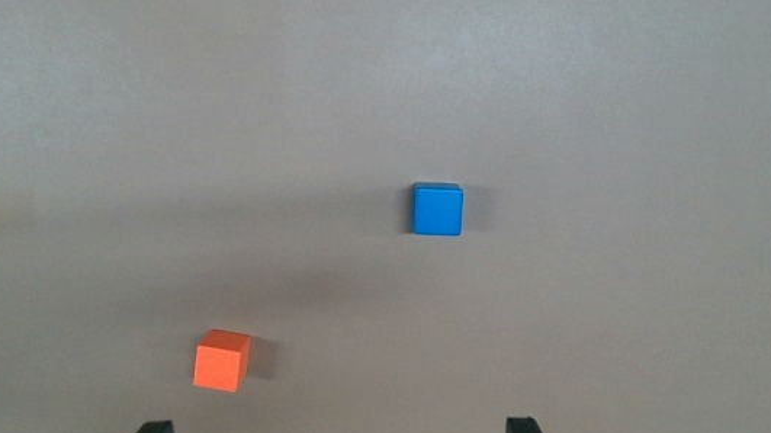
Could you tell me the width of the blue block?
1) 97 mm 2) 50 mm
2)
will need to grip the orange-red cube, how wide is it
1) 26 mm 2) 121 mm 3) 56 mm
3)
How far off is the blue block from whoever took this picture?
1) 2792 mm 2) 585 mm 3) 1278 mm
2)
